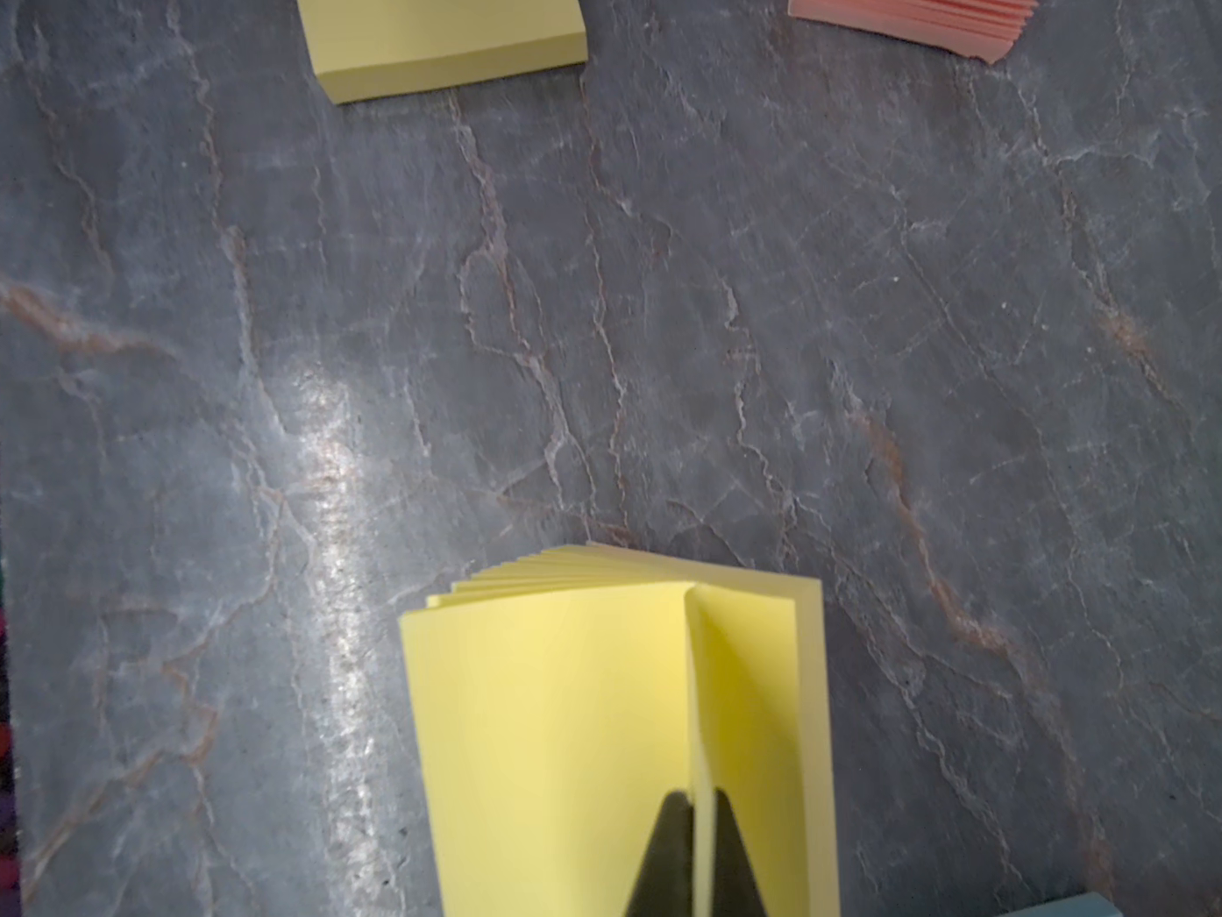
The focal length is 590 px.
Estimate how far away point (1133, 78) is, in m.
0.215
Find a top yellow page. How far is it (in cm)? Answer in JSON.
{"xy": [394, 37], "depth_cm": 16.4}
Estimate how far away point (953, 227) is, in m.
0.199
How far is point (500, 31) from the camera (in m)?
0.169
